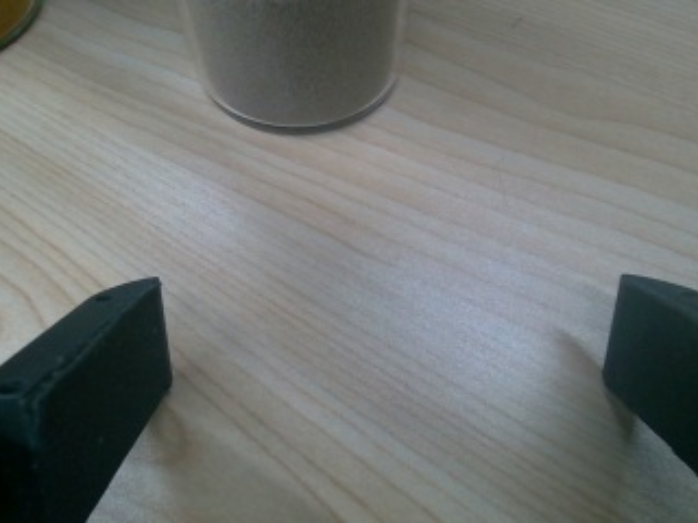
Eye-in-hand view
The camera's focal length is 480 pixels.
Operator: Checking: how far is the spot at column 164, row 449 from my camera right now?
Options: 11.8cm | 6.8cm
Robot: 11.8cm
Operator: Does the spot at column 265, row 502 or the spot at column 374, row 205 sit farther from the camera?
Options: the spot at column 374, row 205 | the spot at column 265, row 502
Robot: the spot at column 374, row 205
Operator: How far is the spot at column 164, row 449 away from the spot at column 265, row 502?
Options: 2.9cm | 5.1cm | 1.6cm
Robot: 2.9cm
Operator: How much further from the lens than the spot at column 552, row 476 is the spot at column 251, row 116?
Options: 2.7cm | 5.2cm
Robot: 5.2cm
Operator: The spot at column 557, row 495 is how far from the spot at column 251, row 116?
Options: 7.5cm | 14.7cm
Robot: 14.7cm
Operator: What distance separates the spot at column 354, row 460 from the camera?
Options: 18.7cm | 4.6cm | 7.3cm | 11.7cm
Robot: 11.7cm
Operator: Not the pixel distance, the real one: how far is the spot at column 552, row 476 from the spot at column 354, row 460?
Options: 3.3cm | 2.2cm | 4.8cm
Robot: 4.8cm
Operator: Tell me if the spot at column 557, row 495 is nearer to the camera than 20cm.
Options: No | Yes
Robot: Yes
